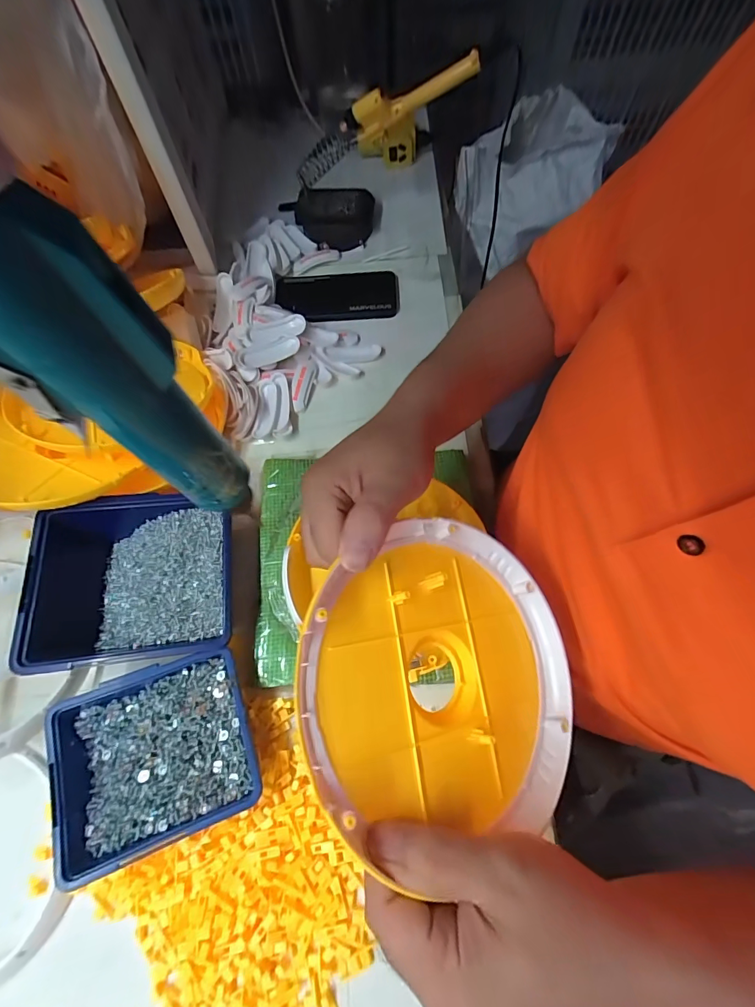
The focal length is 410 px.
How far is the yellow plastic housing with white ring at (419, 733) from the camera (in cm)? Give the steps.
Opposite edges: (428, 519), (428, 899)
Real size parallel to the image plane ≈ 22.2 cm
Size in pixels = 899 - 519 = 380 px
Distance from the camera = focal length · real size / size in pixels = 410 · 22.2 / 380 = 24.0 cm
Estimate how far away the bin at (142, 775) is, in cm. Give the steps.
Opposite edges: (228, 650), (61, 890)
Real size parallel to the image plane ≈ 23.4 cm
Size in pixels = √((228 - 61)² + (890 - 650)²) = 292 px
Distance from the camera = focal length · real size / size in pixels = 410 · 23.4 / 292 = 32.9 cm
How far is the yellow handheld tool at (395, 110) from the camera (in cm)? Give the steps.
Opposite edges: (356, 126), (476, 48)
Real size parallel to the image plane ≈ 16.0 cm
Size in pixels = √((476 - 356)² + (126 - 48)²) = 143 px
Distance from the camera = focal length · real size / size in pixels = 410 · 16.0 / 143 = 45.9 cm
